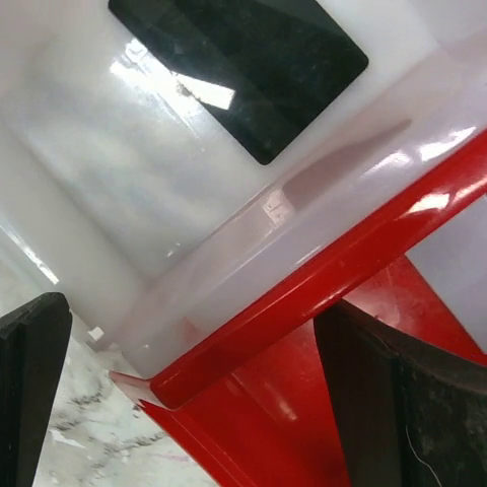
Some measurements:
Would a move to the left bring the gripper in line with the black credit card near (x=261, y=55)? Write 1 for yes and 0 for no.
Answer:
0
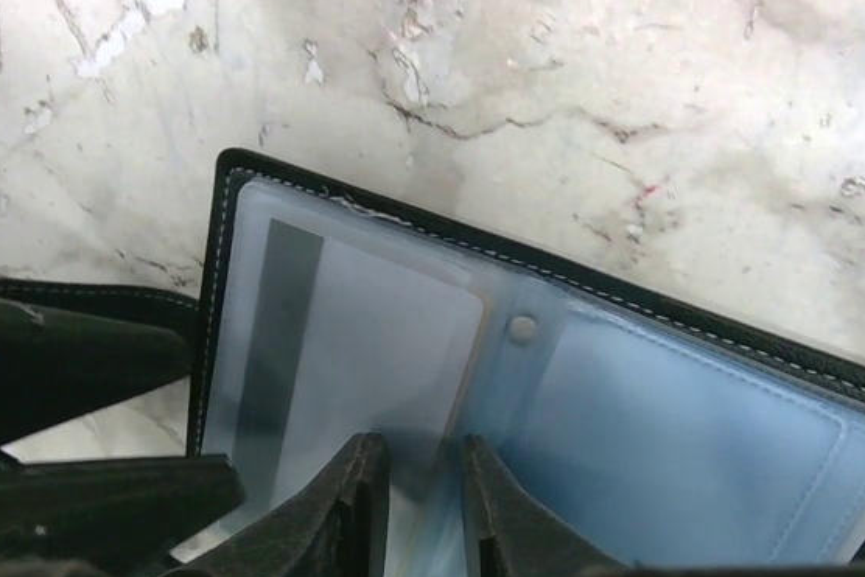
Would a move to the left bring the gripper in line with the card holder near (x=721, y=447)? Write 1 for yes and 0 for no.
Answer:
0
